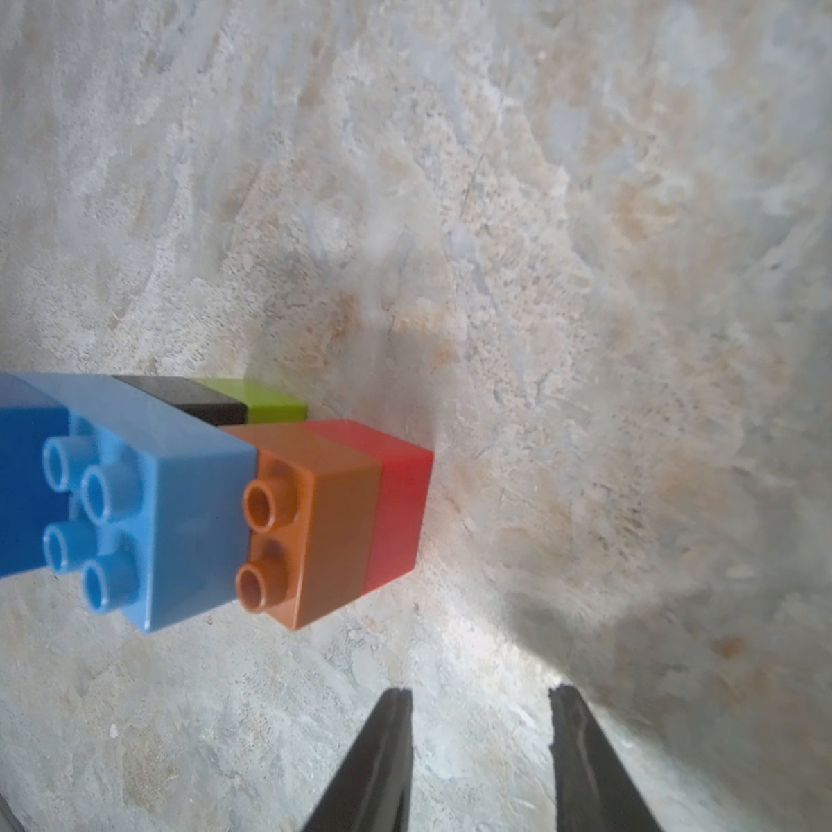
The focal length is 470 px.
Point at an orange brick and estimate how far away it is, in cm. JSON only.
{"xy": [310, 498], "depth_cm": 8.8}
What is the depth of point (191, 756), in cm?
19.7
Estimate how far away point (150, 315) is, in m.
0.19
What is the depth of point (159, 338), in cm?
18.4
